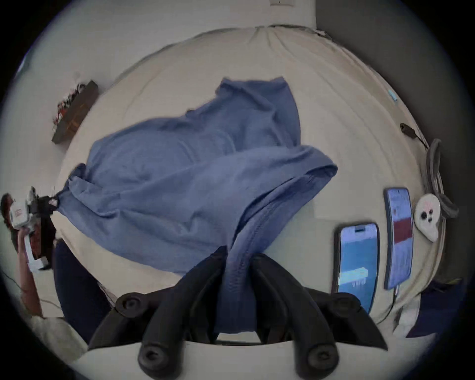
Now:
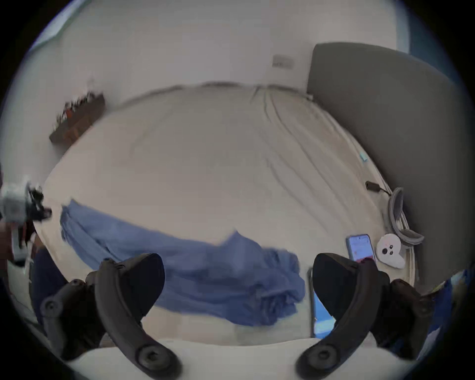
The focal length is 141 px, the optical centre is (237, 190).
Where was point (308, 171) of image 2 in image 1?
[330, 99]
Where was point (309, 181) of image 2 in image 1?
[333, 110]
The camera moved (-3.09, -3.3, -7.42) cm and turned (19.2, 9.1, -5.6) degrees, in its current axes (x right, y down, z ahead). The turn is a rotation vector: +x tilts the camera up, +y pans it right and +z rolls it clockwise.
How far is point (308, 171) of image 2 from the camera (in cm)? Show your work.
In image 1: (330, 99)
Lens distortion: too large to triangulate
Estimated depth ≈ 35.9 cm
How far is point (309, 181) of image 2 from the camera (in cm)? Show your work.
In image 1: (333, 110)
Lens distortion: too large to triangulate
Estimated depth ≈ 33.8 cm
